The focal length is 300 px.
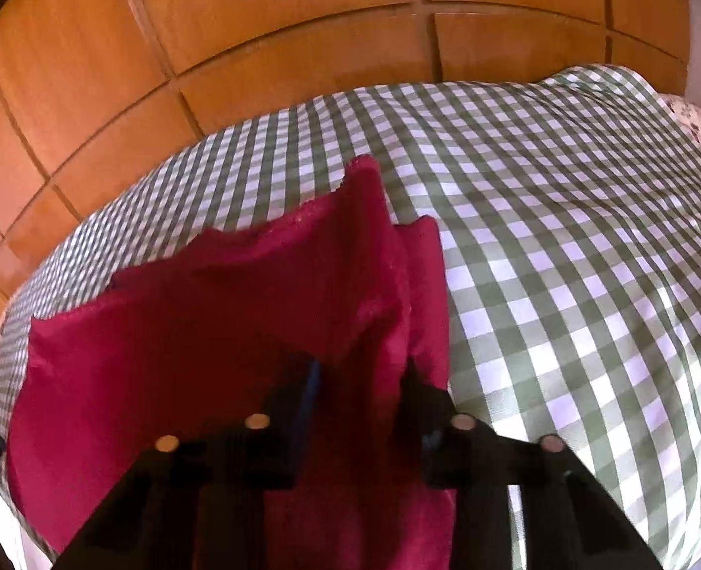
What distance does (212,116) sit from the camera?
1.320 ft

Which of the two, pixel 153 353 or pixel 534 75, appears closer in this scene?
pixel 153 353

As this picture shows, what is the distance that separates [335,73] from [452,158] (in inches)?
10.57

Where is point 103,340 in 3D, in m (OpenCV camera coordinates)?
(-0.196, 0.042, 0.181)

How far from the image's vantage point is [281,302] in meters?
0.163

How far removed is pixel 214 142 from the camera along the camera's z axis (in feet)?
1.268

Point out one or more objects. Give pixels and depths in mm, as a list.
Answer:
- cloth (218, 336): 161 mm

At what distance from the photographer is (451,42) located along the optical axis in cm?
33.9

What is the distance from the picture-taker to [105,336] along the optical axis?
18.2 cm

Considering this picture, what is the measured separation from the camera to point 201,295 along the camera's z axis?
7.10 inches

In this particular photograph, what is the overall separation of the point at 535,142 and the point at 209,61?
1.480ft

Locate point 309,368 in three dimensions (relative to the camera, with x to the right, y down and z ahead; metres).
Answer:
(-0.014, 0.029, 0.103)

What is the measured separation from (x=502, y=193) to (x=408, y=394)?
0.186 meters

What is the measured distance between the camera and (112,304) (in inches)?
7.77

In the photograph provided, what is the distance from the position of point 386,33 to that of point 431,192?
31.8 cm

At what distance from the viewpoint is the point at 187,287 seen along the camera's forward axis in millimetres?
186

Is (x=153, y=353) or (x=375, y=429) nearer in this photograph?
(x=375, y=429)

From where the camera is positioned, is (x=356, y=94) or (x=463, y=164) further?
(x=356, y=94)
